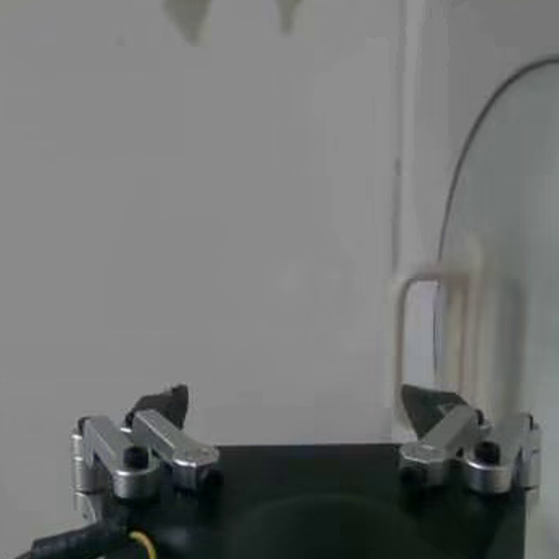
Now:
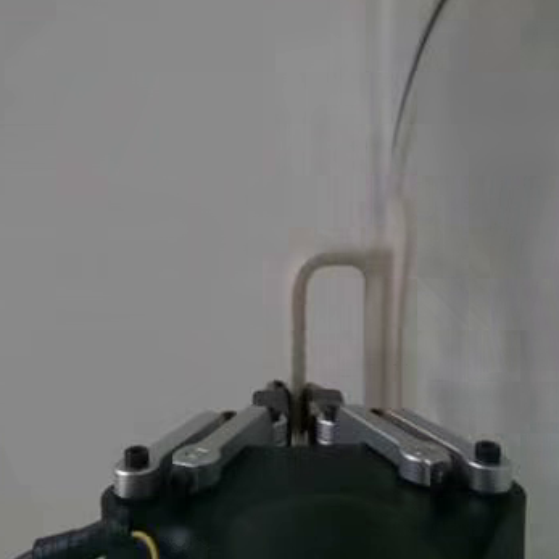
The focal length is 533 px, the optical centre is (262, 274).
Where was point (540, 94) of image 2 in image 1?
[537, 165]
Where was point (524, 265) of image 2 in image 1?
[517, 286]
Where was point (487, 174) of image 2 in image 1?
[497, 215]
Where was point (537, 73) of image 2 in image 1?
[536, 150]
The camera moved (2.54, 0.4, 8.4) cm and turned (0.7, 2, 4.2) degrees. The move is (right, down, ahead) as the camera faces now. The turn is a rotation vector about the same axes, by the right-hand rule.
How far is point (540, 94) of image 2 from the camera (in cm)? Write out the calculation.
Same point in image 1: (537, 165)
Lens distortion: small
With the camera's turn undone = (537, 165) rotated by (-0.7, -2, -4.2) degrees = (505, 155)
Disparity in y = 155 - 94 = 61 px
Pixels from centre = 155 - 274 = -119 px
Depth = (focal length * move down - pixels from centre * move ahead) / disparity = (533 * 0.4 - (-119) * 8.4) / 61 = (213.2 - (-999.6)) / 61 = 1212.8 / 61 = 19.9 cm
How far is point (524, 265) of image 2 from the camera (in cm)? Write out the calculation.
Same point in image 1: (517, 286)
Lens distortion: small
With the camera's turn undone = (517, 286) rotated by (-0.7, -2, -4.2) degrees = (495, 275)
Disparity in x = 495 - 524 = -29 px
Pixels from centre = 495 - 262 = 233 px
Depth = (focal length * move right - pixels from centre * move ahead) / disparity = (533 * 2.54 - 233 * 8.4) / (-29) = (1353.82 - 1957.2) / (-29) = -603.38 / (-29) = 20.8 cm
